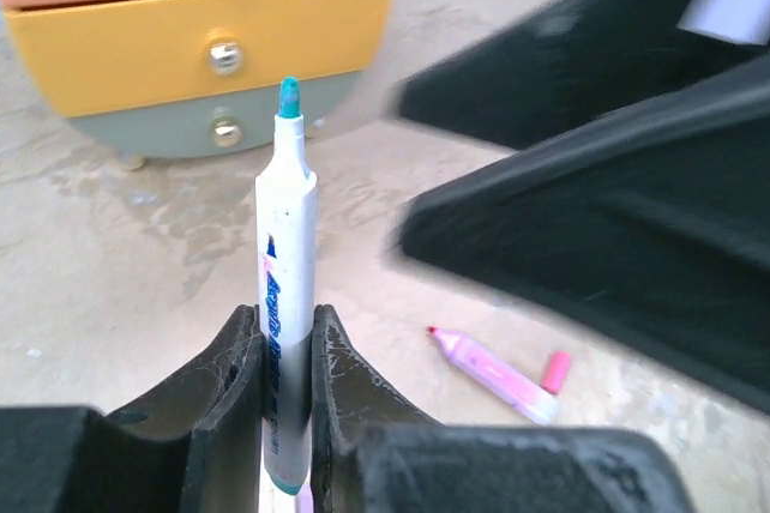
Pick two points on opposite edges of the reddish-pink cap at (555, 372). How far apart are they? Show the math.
Real size ≈ 3.3 cm
Endpoints: (548, 392), (563, 352)
Size in the image = √((563 - 548)² + (392 - 352)²) = 43 px
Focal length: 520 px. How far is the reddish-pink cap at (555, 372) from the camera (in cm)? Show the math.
Depth = focal length · real size / size in the image = 520 · 3.3 / 43 = 39.9 cm
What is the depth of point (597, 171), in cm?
7.8
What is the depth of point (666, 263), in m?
0.082
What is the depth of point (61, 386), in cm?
34.6
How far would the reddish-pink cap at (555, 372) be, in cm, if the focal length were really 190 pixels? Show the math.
Depth = focal length · real size / size in the image = 190 · 3.3 / 43 = 14.6 cm
